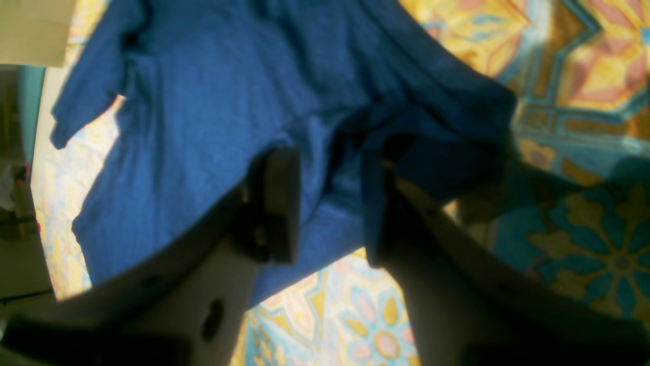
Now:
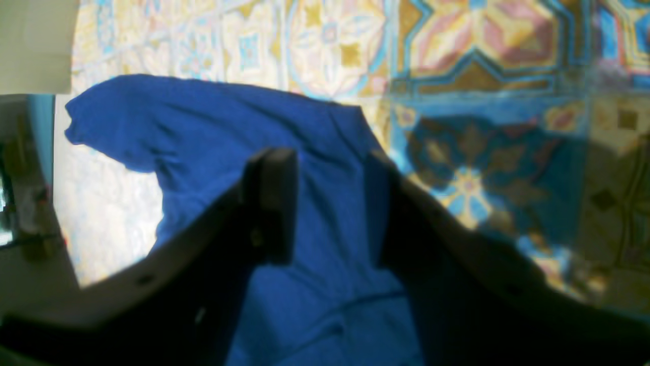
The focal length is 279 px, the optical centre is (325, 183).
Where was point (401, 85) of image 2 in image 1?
[538, 114]
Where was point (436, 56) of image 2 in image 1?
[602, 84]
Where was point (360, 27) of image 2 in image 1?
[482, 31]
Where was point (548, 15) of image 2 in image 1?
out of view
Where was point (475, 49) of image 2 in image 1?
out of view
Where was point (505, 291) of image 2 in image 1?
on the gripper
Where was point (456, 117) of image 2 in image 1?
[623, 169]
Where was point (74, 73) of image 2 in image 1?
[70, 45]
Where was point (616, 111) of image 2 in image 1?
out of view
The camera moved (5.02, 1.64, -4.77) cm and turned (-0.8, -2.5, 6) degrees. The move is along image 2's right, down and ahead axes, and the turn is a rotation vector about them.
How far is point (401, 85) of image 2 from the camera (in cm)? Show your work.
Same point in image 1: (538, 114)
Lens distortion: small
Without the rotation = (538, 114) rotated by (0.8, 2.5, -6) degrees = (550, 84)
Parallax in x = 550 - 401 = 149 px
Pixels from centre = 550 - 325 = 225 px
Depth = (focal length · move right - pixels from centre · move ahead) / parallax = (279 · 5.02 - 225 · (-4.77)) / 149 = (1400.58 - (-1073.25)) / 149 = 2473.83 / 149 = 16.6 cm
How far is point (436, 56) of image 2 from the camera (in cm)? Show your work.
Same point in image 1: (602, 84)
Lens distortion: small
Without the rotation = (602, 84) rotated by (0.8, 2.5, -6) degrees = (616, 44)
Parallax in x = 616 - 436 = 180 px
Pixels from centre = 616 - 325 = 291 px
Depth = (focal length · move right - pixels from centre · move ahead) / parallax = (279 · 5.02 - 291 · (-4.77)) / 180 = (1400.58 - (-1388.07)) / 180 = 2788.65 / 180 = 15.5 cm
